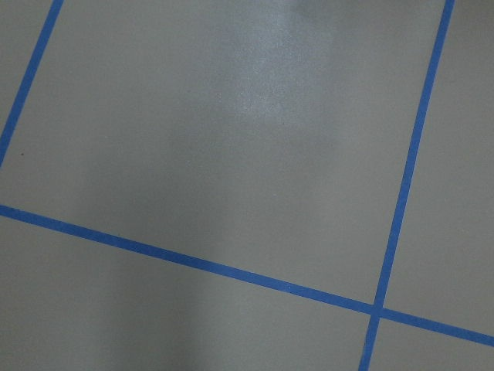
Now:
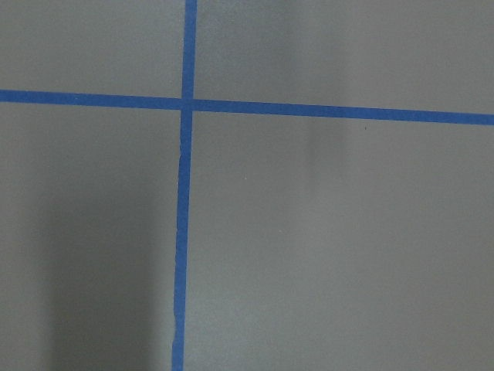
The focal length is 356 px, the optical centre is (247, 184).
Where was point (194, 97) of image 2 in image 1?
[384, 306]
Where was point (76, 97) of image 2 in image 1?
[290, 286]
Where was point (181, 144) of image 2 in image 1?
[365, 344]
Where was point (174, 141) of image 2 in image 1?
[360, 341]
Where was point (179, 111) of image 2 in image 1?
[369, 315]
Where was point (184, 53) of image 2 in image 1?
[383, 267]
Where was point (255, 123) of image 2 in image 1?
[429, 338]
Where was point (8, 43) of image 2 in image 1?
[246, 230]
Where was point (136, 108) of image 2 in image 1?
[335, 305]
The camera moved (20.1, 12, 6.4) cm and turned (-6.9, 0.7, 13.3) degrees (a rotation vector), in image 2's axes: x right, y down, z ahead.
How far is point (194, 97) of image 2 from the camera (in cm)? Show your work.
Match in image 1: (384, 306)
Lens distortion: small
Corrected for the turn = (384, 306) rotated by (6.9, -0.7, -13.3) degrees = (394, 227)
Shift in x = 394 - 194 = 200 px
Pixels from centre = 394 - 247 = 147 px
Depth = (focal length · move right - pixels from centre · move ahead) / shift = (356 · 20.1 - 147 · 6.4) / 200 = (7155.6 - 940.8) / 200 = 6214.8 / 200 = 31.1 cm
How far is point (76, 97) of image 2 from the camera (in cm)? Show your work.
Match in image 1: (290, 286)
Lens distortion: small
Corrected for the turn = (290, 286) rotated by (6.9, -0.7, -13.3) degrees = (301, 230)
Shift in x = 301 - 76 = 225 px
Pixels from centre = 301 - 247 = 54 px
Depth = (focal length · move right - pixels from centre · move ahead) / shift = (356 · 20.1 - 54 · 6.4) / 225 = (7155.6 - 345.6) / 225 = 6810 / 225 = 30.3 cm
